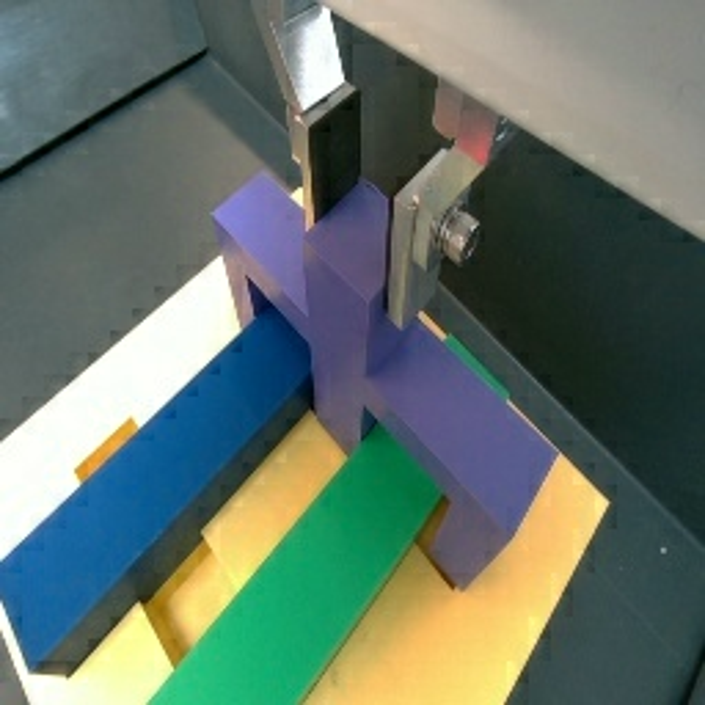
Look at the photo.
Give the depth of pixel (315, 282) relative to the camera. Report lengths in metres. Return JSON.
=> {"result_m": 0.155}
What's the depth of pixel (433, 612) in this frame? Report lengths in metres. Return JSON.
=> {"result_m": 0.189}
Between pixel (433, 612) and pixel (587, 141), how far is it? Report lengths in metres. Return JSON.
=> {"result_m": 0.166}
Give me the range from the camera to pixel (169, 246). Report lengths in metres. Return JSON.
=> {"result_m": 0.338}
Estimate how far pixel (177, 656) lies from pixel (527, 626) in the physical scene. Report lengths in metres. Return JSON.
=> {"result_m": 0.155}
